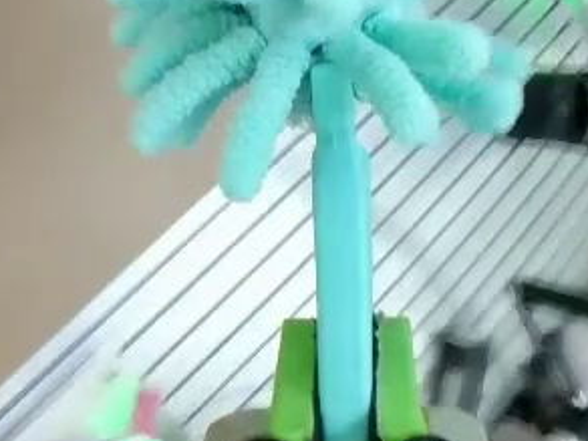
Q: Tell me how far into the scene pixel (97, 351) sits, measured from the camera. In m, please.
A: 0.506 m
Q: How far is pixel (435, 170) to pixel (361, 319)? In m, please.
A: 0.619 m
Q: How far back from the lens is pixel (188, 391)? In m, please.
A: 0.557 m
